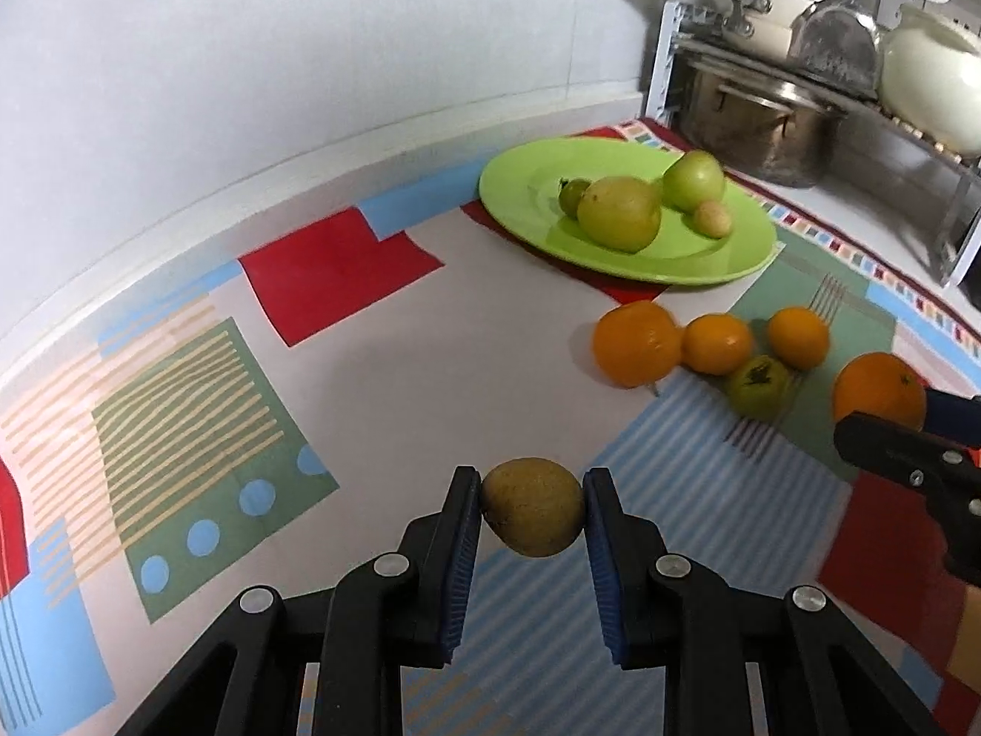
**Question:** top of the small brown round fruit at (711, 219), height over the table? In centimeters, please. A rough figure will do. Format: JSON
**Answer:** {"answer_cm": 3}

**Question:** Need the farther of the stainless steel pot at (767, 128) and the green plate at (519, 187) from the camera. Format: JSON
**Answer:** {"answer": "stainless steel pot"}

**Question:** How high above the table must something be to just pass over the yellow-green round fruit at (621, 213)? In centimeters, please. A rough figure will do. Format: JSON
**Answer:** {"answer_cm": 5}

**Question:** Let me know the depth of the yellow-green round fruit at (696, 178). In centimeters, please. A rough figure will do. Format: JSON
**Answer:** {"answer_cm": 30}

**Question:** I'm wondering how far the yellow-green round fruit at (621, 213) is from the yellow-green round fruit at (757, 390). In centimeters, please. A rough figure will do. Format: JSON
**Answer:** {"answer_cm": 13}

